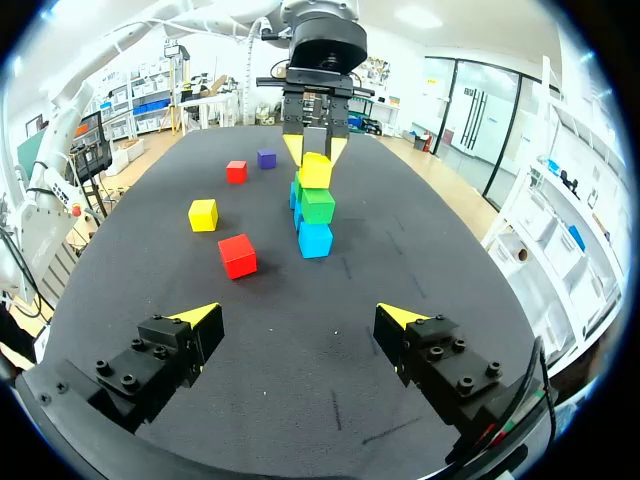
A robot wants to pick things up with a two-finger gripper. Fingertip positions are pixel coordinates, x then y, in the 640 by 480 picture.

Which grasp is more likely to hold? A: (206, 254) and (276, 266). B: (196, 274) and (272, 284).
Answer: A

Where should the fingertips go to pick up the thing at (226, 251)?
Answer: [[214, 270], [261, 254]]

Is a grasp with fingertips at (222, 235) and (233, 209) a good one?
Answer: No

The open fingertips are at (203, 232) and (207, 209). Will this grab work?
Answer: Yes

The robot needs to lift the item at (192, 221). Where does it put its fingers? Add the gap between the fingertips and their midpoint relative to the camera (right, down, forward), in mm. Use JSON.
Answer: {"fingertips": [[186, 221], [224, 219]], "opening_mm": 53, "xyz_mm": [-132, -16, 255]}

